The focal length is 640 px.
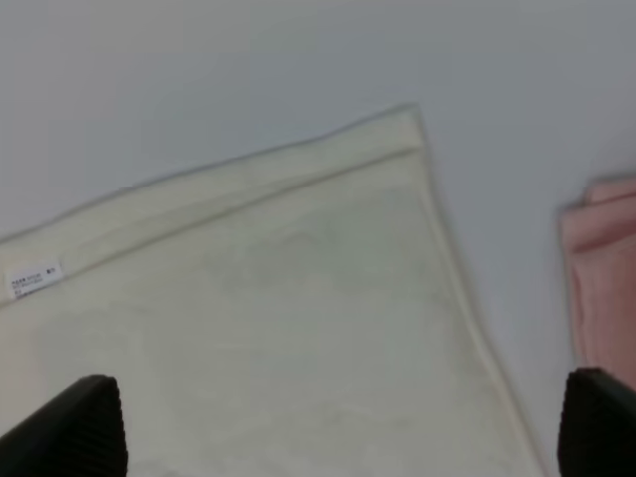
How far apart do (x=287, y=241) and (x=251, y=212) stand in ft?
0.07

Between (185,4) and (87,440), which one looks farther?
(185,4)

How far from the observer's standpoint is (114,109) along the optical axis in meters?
0.29

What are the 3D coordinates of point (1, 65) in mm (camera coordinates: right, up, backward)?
(-143, 78, -292)

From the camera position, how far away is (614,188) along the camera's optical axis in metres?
0.28

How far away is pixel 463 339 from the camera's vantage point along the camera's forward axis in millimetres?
296

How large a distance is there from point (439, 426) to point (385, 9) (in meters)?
0.19

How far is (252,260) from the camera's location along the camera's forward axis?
0.30m

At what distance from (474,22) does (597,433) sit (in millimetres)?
224

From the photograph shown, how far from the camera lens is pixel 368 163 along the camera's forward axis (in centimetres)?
29.1

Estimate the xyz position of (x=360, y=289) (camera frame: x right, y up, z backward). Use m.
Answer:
(0.020, -0.024, -0.296)

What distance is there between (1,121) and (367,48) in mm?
169

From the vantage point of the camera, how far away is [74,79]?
29.2 centimetres

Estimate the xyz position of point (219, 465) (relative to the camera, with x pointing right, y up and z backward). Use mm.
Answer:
(-47, -109, -306)

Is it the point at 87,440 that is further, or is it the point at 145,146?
the point at 145,146

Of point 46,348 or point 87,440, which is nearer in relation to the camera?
point 87,440

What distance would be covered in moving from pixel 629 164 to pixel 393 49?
0.12 metres

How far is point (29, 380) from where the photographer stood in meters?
0.31

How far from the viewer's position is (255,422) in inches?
11.96

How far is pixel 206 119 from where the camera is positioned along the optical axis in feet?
0.96

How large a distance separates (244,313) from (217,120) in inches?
3.55
